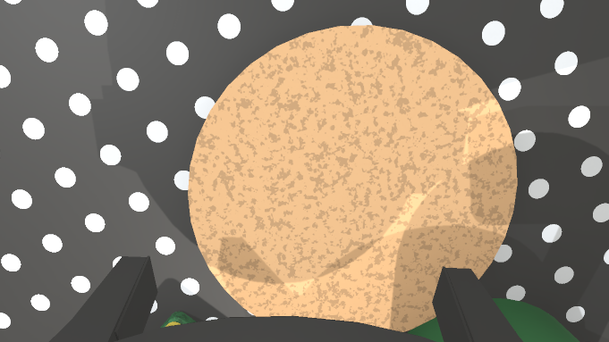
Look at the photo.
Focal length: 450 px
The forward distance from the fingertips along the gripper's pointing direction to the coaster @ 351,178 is 41 millimetres.
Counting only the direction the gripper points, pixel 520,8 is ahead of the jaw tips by 61 millimetres.
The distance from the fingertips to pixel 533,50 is 98 millimetres.
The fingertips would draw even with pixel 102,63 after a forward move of 52 millimetres.
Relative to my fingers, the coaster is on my right.
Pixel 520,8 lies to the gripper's right.
